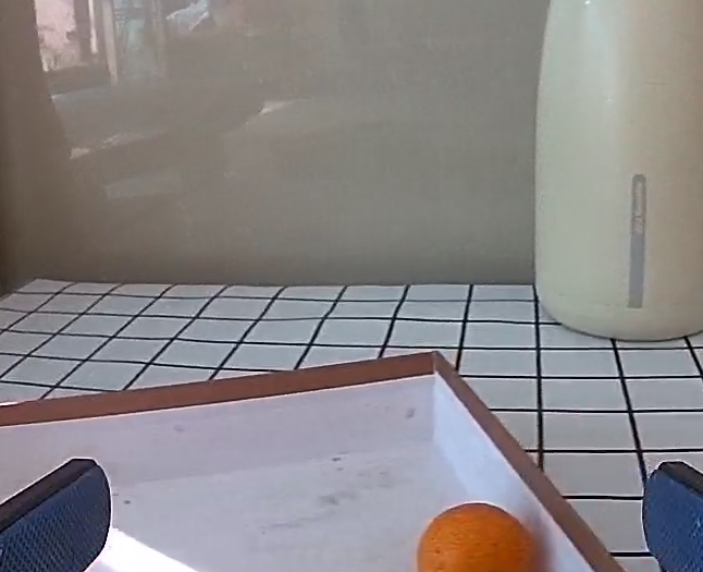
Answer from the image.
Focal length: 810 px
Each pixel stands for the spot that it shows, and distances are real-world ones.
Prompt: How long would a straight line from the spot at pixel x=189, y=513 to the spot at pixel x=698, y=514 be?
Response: Just about 26.1 centimetres.

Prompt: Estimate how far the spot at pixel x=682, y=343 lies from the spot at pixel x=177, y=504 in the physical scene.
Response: Roughly 31.5 centimetres.

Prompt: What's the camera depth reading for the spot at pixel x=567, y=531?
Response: Close to 24.8 centimetres.

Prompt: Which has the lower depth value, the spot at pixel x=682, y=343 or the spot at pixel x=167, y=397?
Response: The spot at pixel x=167, y=397, I think.

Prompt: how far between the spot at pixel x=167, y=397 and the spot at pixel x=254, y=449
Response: It comes to 4.7 centimetres.

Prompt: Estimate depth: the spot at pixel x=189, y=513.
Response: It's about 33.8 centimetres away.

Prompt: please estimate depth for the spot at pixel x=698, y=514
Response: Depth: 11.6 centimetres.

